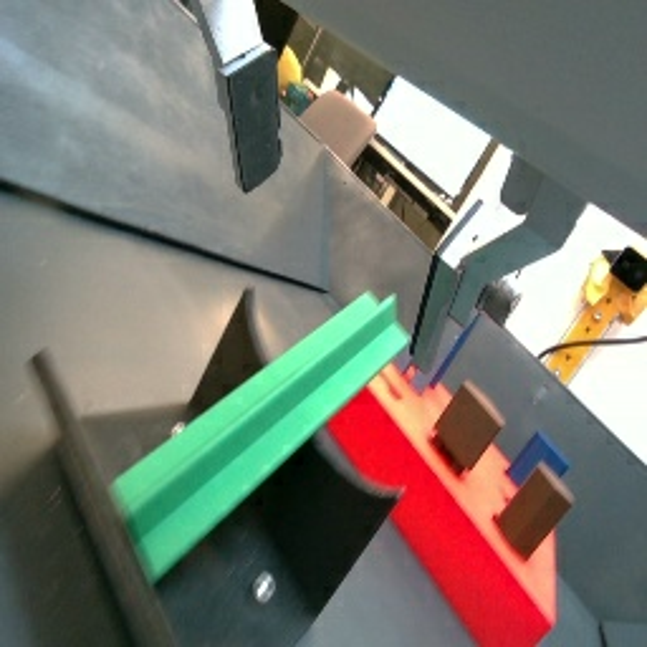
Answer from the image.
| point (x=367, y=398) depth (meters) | 0.339 |
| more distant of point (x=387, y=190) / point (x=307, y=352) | point (x=387, y=190) |
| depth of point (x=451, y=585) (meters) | 0.297 |
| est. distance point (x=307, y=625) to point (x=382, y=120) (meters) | 2.935 |
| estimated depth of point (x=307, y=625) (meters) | 0.191 |
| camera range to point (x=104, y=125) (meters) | 0.339 |
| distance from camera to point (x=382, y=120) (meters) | 2.823 |
